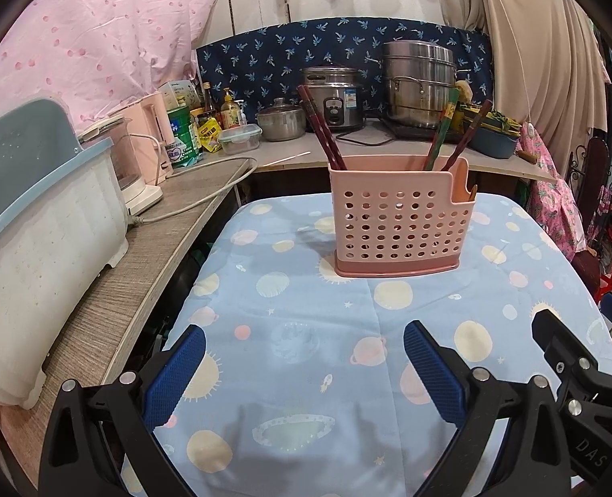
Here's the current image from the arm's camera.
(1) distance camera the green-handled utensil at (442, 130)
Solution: It's roughly 221 millimetres from the lens.
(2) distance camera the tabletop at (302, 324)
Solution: It's roughly 274 millimetres from the lens.
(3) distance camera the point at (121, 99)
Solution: It's roughly 501 millimetres from the lens.
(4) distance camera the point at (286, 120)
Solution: It's roughly 773 millimetres from the lens.
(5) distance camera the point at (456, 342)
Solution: It's roughly 222 millimetres from the lens.
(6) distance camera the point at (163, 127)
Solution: It's roughly 490 millimetres from the lens.
